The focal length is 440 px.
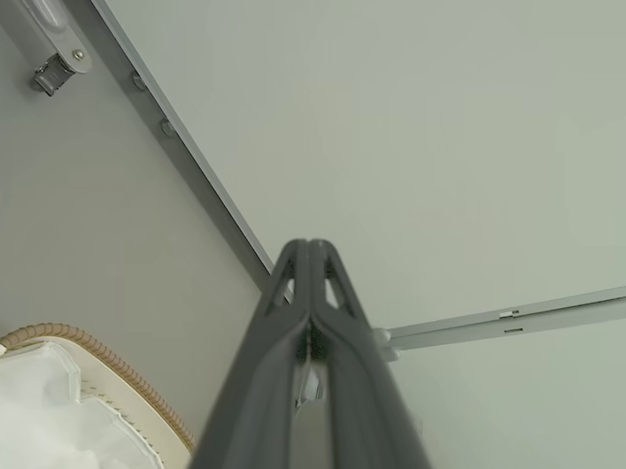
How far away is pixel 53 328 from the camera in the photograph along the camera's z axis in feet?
1.162

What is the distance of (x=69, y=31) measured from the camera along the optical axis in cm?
54.1

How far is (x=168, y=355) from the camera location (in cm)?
66.5

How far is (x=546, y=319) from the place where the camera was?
0.862 metres

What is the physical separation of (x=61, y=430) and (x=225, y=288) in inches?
16.73

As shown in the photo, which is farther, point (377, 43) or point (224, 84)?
point (224, 84)

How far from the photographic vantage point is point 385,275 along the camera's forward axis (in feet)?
2.789

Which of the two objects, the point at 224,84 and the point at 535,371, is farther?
the point at 535,371

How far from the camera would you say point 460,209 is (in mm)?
735

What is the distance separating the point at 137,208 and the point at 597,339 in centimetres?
90.0

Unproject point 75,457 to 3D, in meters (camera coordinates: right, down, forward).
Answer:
(-0.254, 0.239, 0.446)

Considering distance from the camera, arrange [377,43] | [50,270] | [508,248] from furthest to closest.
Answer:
[508,248] → [377,43] → [50,270]

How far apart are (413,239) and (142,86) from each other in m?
0.554

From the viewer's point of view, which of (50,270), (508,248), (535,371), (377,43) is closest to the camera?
(50,270)

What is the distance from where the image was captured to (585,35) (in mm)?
548

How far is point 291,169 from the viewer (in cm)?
73.5

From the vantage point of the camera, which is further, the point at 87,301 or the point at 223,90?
the point at 223,90

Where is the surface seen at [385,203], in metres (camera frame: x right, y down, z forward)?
(0.125, -0.053, 0.752)

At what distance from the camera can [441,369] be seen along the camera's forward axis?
3.256 feet

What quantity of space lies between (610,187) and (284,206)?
1.709 ft

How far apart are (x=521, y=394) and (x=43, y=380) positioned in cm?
97.9

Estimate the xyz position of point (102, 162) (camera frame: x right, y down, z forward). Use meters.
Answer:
(-0.320, -0.110, 0.639)

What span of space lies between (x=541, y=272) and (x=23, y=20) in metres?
0.919
